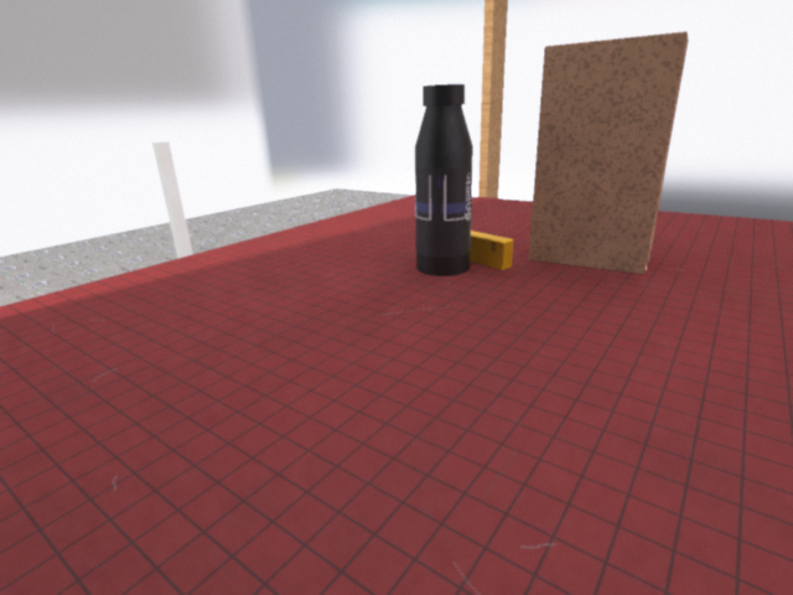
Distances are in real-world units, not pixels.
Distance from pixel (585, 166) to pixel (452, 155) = 10.0 cm
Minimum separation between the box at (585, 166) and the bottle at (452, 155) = 5.1 cm
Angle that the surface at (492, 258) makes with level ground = 90°
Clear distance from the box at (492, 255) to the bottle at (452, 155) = 0.4 cm
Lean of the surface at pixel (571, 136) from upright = 0°
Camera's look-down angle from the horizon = 22°
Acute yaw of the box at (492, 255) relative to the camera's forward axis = 40°
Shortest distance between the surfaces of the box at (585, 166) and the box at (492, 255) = 2.5 cm
